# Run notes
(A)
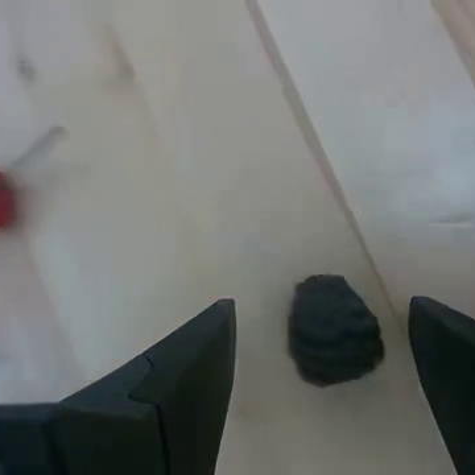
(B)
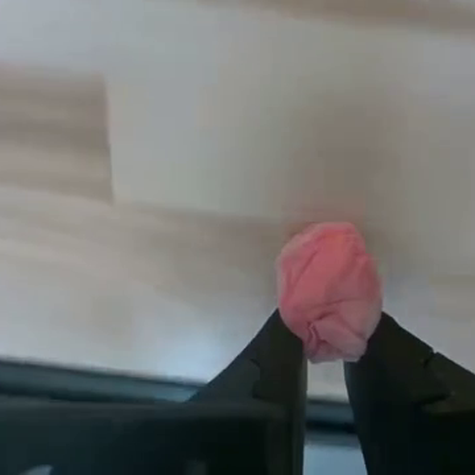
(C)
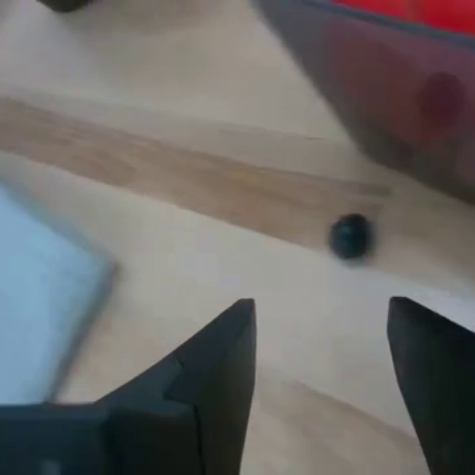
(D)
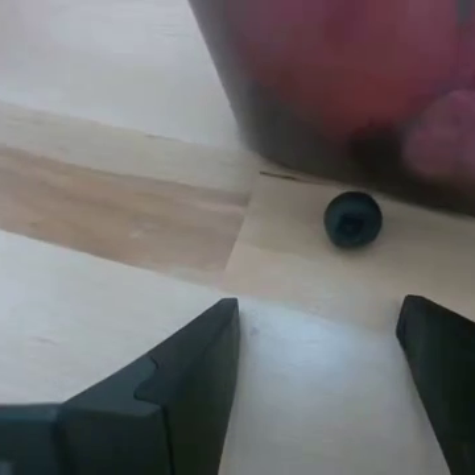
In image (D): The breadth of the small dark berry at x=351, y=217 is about 1.5 cm.
